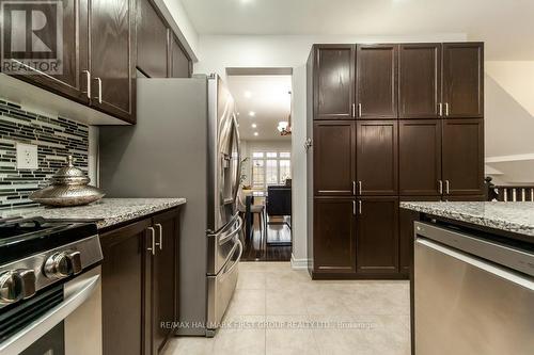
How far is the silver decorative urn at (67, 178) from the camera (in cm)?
117.6
